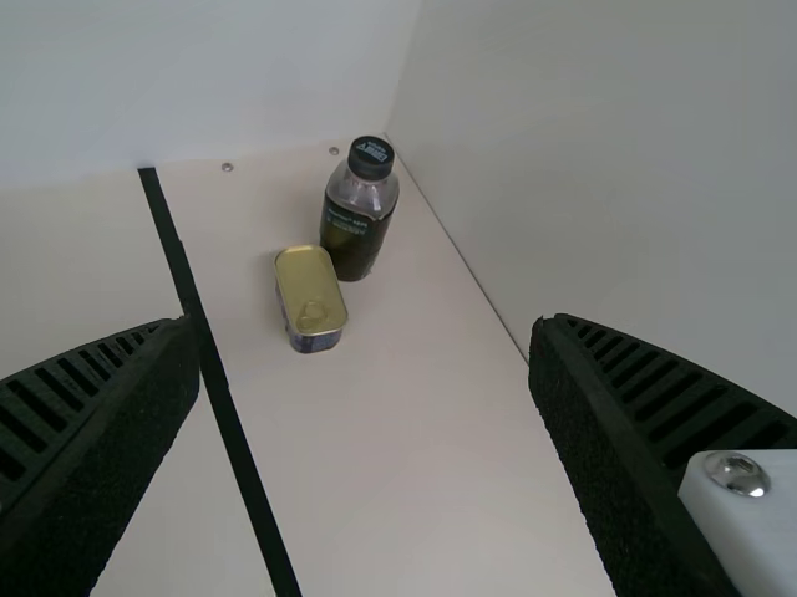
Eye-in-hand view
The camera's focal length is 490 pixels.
Check whether the width of the can is under 3 cm.
=> No
Check whether the width of the bottle cap is under 7.1 cm.
=> Yes
How much does the can measure along its longest side? No need to be exact. Tell me briefly.
=> Maybe 11 cm.
What distance separates the can from the camera? No need to be exact. Tell me briefly.
=> Close to 47 cm.
Roughly how far is the can at (308, 291) from the bottle cap at (371, 156) in the actual scene? No need to be exact. Tell me briefly.
=> 14 cm
